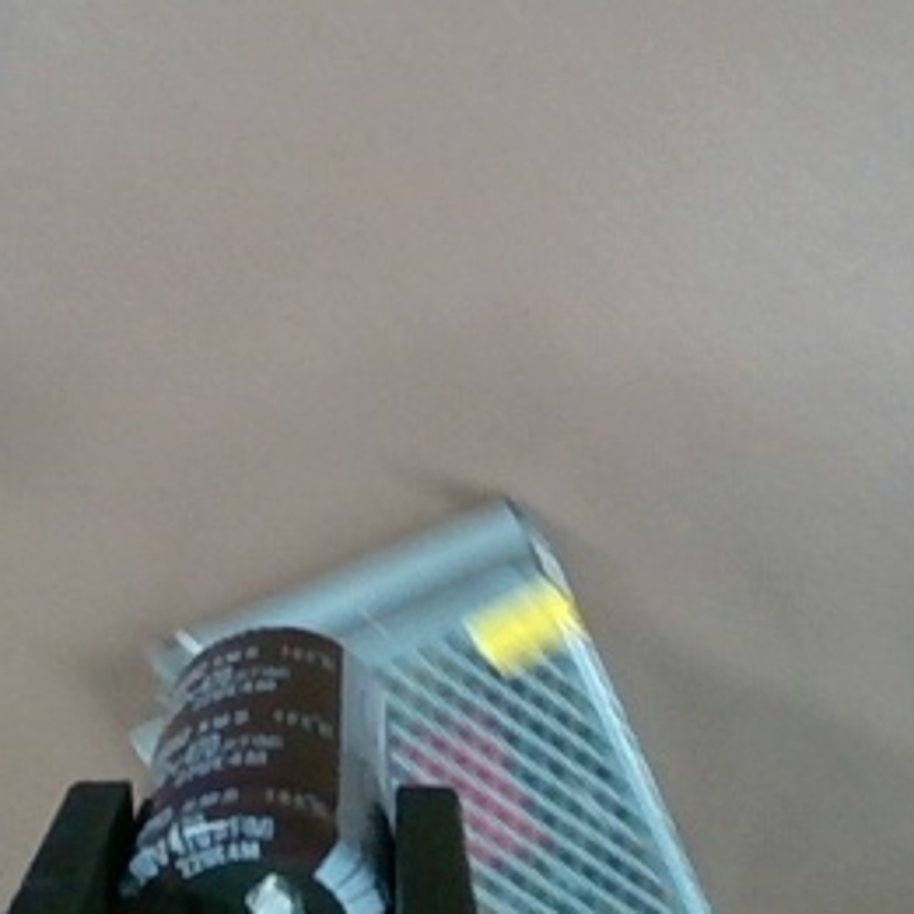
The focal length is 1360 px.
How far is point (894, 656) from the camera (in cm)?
33.3
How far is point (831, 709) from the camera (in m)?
0.34
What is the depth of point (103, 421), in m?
0.32
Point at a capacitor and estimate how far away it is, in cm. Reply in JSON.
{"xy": [250, 901], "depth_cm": 13.7}
